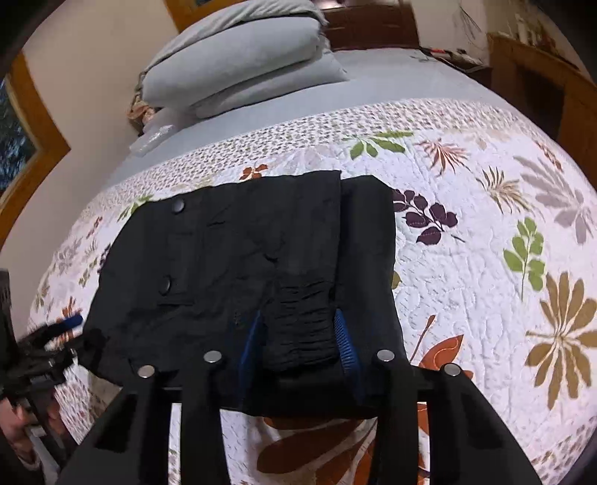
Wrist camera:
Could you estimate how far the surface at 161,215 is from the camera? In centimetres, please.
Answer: 22.9 cm
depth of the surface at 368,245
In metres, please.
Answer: 0.150 m
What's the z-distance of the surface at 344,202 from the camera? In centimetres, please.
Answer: 17.4 cm
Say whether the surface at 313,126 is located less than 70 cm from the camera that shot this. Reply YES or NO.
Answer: YES
